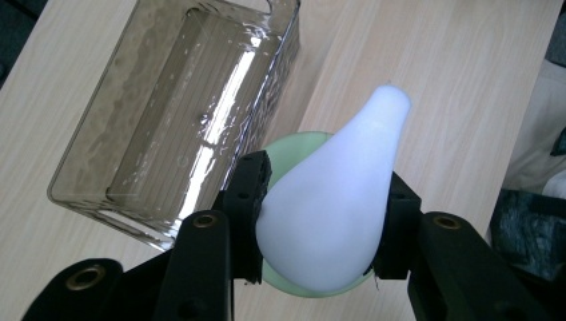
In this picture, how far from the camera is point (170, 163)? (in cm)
Maybe 33.4 cm.
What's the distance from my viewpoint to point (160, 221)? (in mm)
Around 325 mm.
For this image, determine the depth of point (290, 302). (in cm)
30.4 cm.
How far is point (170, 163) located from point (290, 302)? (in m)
Looks like 0.203 m.
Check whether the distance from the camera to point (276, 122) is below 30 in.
Yes
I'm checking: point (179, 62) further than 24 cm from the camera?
Yes
